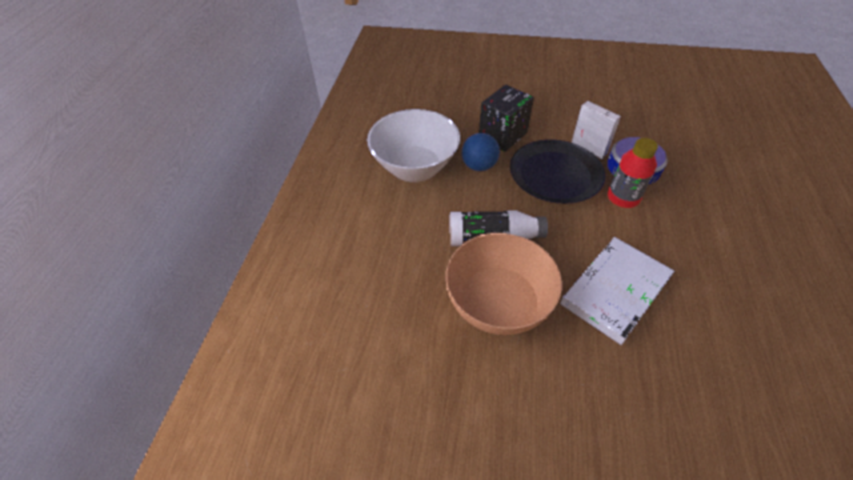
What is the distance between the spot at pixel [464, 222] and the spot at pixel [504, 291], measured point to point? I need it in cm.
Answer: 10.8 cm.
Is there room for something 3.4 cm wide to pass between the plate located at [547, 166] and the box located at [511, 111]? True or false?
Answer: False.
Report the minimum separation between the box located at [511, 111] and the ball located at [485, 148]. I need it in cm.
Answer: 2.6 cm.
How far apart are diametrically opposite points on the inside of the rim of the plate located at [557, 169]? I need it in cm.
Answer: 14.7 cm.
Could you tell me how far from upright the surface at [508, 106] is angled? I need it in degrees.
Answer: 89°.
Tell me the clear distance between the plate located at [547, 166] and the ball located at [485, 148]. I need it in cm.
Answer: 2.2 cm.
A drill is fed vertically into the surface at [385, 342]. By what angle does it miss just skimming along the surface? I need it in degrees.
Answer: 90°.
